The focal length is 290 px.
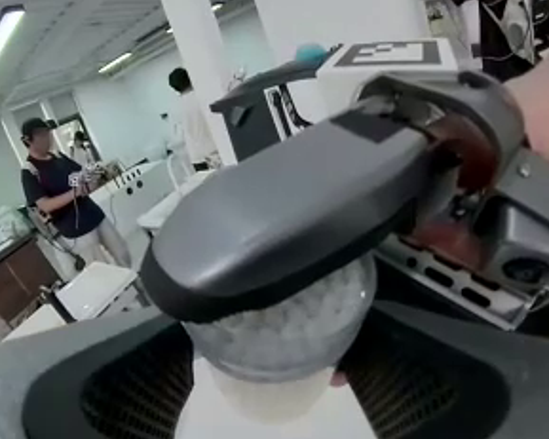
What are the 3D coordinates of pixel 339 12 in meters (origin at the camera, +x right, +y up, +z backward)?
(0.561, 1.732, -1.988)

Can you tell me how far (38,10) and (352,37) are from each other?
343.2cm

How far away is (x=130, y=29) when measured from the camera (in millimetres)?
4094

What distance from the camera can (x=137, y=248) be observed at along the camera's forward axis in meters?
3.302

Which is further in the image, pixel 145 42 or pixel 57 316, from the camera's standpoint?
pixel 145 42

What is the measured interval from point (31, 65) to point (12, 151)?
210.4 cm

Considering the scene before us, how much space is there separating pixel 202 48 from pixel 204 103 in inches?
15.28

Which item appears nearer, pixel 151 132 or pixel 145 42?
pixel 145 42

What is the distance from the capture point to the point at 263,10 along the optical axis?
223.9 centimetres

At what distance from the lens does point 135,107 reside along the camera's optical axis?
5880mm

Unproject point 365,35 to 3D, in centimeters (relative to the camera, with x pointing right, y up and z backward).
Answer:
(78.2, 152.2, -201.7)

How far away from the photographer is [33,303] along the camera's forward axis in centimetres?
258.0

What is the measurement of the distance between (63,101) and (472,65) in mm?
6950

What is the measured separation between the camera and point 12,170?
4.543m

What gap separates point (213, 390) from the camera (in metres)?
0.501

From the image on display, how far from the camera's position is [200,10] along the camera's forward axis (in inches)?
61.73
